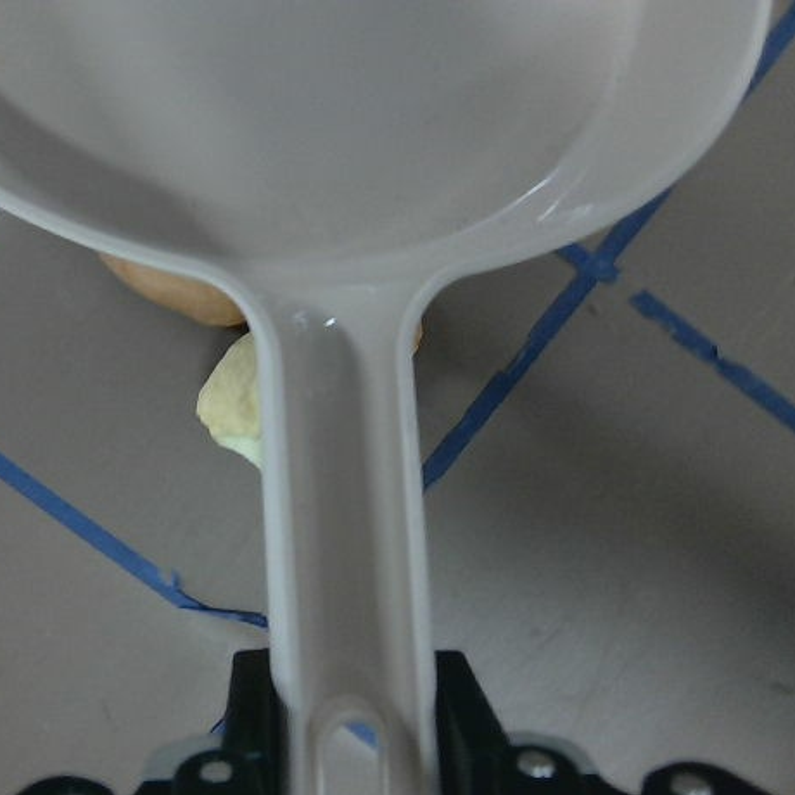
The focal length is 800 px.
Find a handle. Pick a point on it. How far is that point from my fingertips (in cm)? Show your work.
Where the fingertips would meet: at (348, 705), depth ≈ 16.0 cm
Handle: at (353, 657), depth ≈ 14.3 cm
Forward = object depth - fingertip depth = 14.3 - 16.0 = -1.7 cm
Right of the fingertips ≈ 0.0 cm
Down from the fingertips ≈ -1.5 cm
Total distance = √(forward² + right² + down²) = √((-1.7)² + 0.0² + (-1.5)²) = 2.3 cm
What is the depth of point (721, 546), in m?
0.37
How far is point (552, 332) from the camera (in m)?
0.37
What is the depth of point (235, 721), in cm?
13.1
